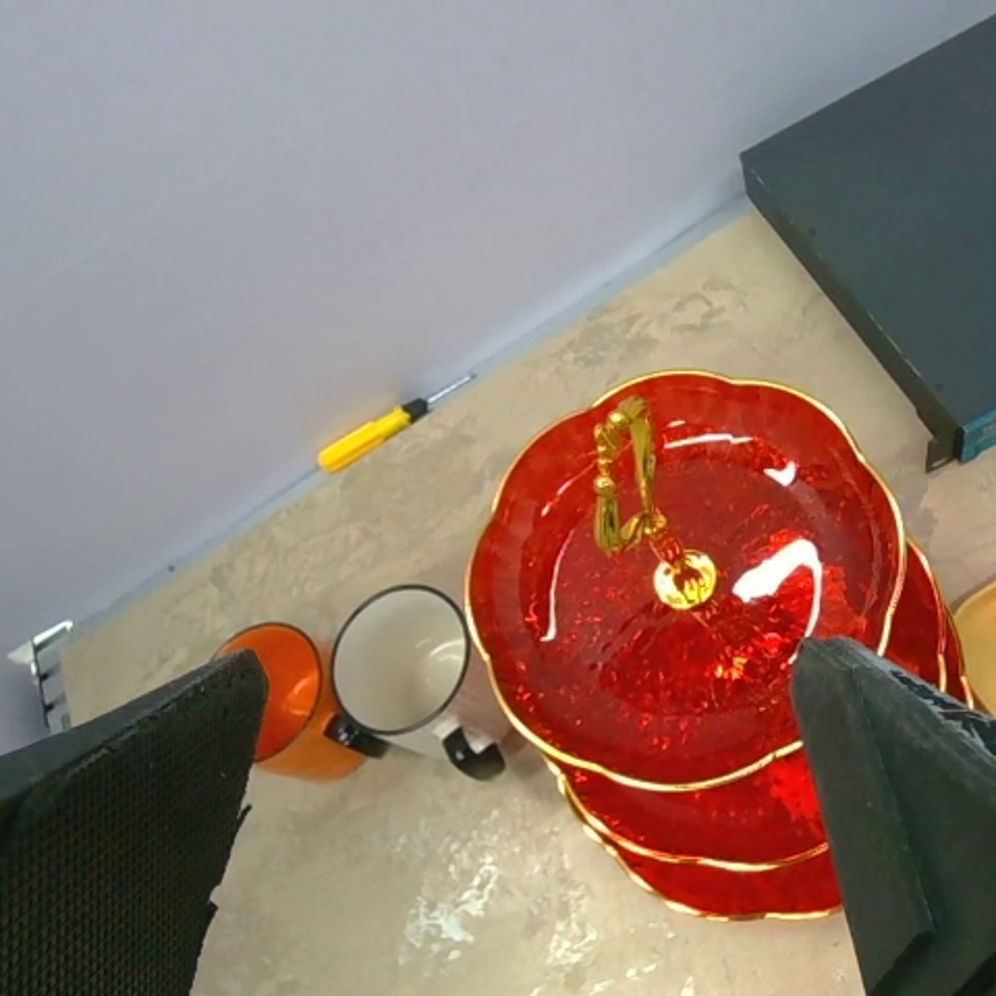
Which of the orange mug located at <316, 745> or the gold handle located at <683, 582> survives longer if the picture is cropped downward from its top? the orange mug
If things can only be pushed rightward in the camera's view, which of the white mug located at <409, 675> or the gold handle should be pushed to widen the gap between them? the gold handle
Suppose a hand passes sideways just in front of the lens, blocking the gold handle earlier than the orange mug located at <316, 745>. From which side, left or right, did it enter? right
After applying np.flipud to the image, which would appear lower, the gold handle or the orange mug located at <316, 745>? the gold handle
